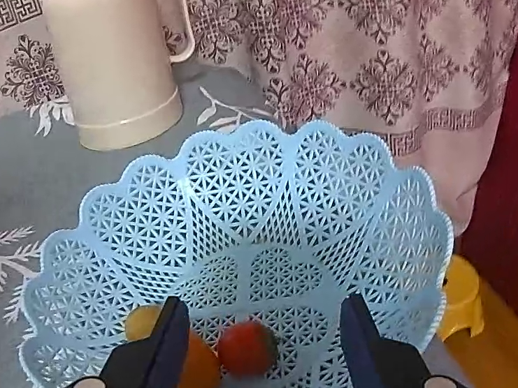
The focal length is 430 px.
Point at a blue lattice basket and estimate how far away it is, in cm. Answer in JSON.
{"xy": [269, 197], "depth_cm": 28.3}
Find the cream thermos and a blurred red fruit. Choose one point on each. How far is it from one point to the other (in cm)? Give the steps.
Cream thermos: at (112, 37), depth: about 37.9 cm
Blurred red fruit: at (246, 349), depth: about 18.4 cm
Difference in the image plane: about 26.3 cm
Depth difference = 37.9 - 18.4 = 19.5 cm
Straight-line distance = sqrt(difference in the image plane^2 + depth difference^2) = sqrt(26.3^2 + 19.5^2) = 32.7 cm
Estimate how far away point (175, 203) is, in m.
0.28
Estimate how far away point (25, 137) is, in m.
0.50
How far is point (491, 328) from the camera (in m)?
0.97
